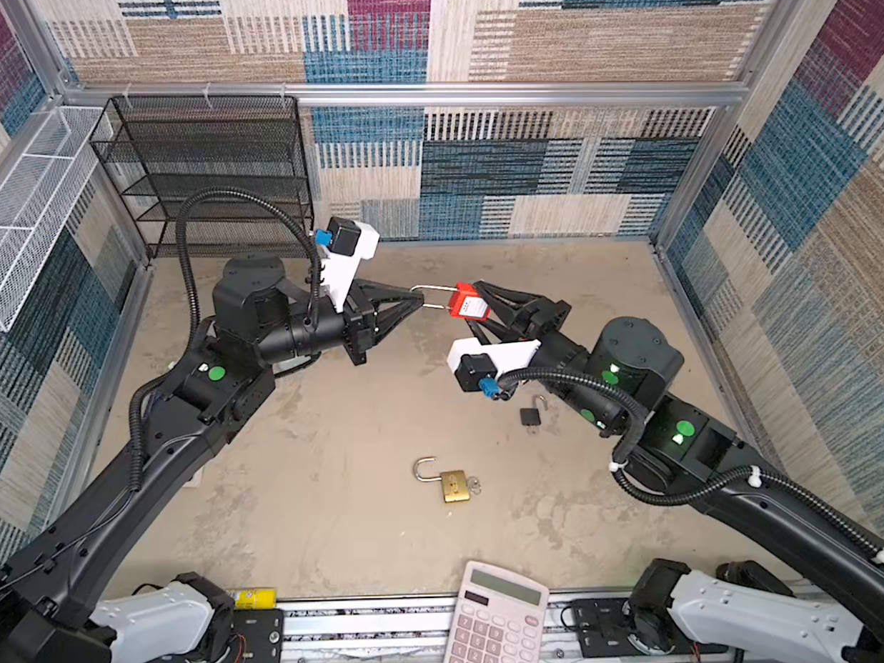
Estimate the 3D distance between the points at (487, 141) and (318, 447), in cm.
67.5
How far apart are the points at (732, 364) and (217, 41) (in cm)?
111.1
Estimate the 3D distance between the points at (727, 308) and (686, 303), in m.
0.13
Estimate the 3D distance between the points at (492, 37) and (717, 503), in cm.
77.6
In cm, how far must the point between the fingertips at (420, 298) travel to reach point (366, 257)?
10.2
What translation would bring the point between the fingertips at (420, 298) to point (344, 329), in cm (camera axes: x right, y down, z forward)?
-8.5, 3.3, -5.1
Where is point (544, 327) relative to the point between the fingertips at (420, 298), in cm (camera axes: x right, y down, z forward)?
12.3, 2.9, -6.7
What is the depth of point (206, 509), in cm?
85.8
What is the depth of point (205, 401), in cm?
49.2
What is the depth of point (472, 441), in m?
0.93
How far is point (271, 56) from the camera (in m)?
0.93
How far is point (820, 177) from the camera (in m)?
0.83
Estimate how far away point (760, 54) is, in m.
0.93
